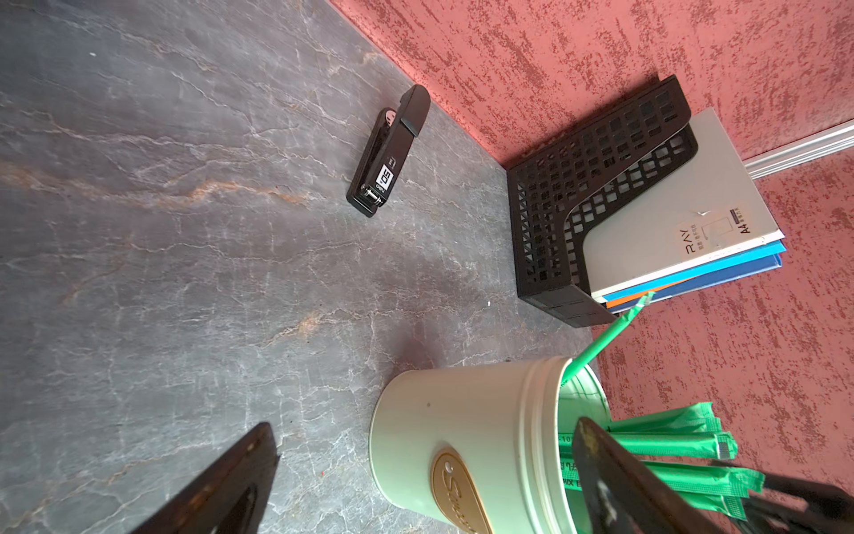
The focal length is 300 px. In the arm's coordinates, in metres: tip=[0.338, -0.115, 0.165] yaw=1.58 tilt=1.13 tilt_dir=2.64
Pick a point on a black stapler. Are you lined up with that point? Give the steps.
Black stapler: at (398, 125)
Where the gripper would land, going straight down: (252, 425)
Error right in the picture: about 0.063 m
Error up in the picture: about 0.256 m
Picture right, in the arm's axes = (cos(yaw), sin(yaw)) = (cos(1.58), sin(1.58)) = (-0.009, 1.000)
Picture up, in the arm's axes = (-sin(yaw), cos(yaw)) = (-1.000, -0.009)
Move = error right * picture right + error up * picture up = 0.063 * (-0.009, 1.000) + 0.256 * (-1.000, -0.009) = (-0.257, 0.061) m
New position = tip + move = (0.338, -0.115) + (-0.257, 0.061) = (0.081, -0.054) m
Distance to move = sqrt((-0.257)^2 + 0.061^2) = 0.264 m
Lined up (within 0.02 m)? 0.264 >= 0.02, so no
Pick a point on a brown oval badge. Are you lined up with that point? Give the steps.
Brown oval badge: at (455, 494)
Where the gripper would land, going straight down: (252, 425)
Error right in the picture: about 0.097 m
Error up in the picture: about -0.036 m
Picture right, in the arm's axes = (cos(yaw), sin(yaw)) = (cos(1.58), sin(1.58)) = (-0.009, 1.000)
Picture up, in the arm's axes = (-sin(yaw), cos(yaw)) = (-1.000, -0.009)
Move = error right * picture right + error up * picture up = 0.097 * (-0.009, 1.000) + (-0.036) * (-1.000, -0.009) = (0.035, 0.097) m
New position = tip + move = (0.338, -0.115) + (0.035, 0.097) = (0.373, -0.018) m
Distance to move = sqrt(0.035^2 + 0.097^2) = 0.103 m
Lined up (within 0.02 m)? 0.103 >= 0.02, so no
